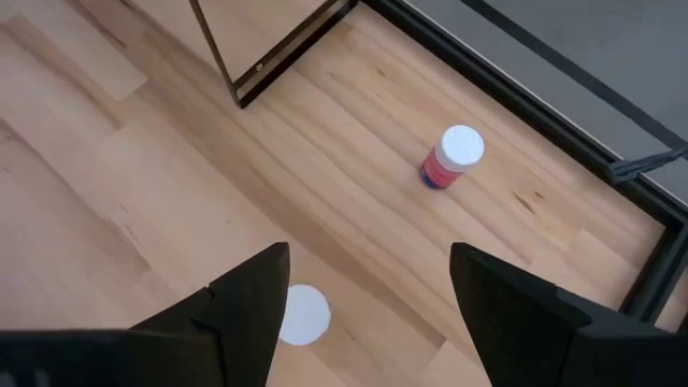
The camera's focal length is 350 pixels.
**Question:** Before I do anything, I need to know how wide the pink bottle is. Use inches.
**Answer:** roughly 1.3 in

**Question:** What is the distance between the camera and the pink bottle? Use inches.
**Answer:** roughly 11.9 in

